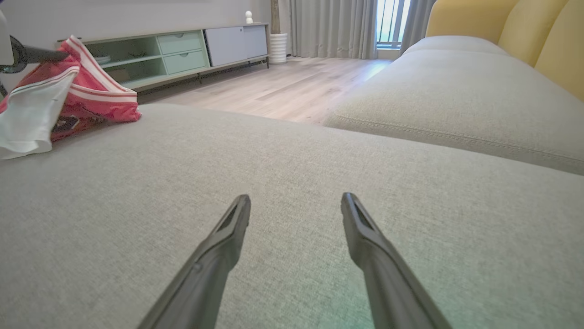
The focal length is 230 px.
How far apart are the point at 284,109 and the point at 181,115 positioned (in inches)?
48.97

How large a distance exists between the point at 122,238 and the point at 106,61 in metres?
2.173

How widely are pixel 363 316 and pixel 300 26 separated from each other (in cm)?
412.1

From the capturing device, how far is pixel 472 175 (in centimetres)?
20.4

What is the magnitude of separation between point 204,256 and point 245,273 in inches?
2.52

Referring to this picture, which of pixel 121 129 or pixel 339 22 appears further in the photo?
pixel 339 22

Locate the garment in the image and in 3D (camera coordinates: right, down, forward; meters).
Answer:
[87, 92], at (-0.306, -0.135, 0.323)

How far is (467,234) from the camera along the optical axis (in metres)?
0.144

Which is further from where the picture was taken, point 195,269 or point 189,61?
point 189,61

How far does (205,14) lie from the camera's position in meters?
2.332

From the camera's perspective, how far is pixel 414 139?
1.355 feet

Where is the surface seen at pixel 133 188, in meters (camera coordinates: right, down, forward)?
(-0.148, 0.005, 0.207)

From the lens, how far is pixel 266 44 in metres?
2.717

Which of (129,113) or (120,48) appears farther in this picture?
(120,48)

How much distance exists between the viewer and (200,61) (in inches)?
81.45

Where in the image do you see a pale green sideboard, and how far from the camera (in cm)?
(182,50), 190.9 cm

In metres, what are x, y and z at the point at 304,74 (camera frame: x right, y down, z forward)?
(0.137, -1.198, 2.491)

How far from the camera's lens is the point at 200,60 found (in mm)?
2073

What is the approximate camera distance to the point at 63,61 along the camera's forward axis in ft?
1.050

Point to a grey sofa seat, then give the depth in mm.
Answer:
(456, 92), 469 mm
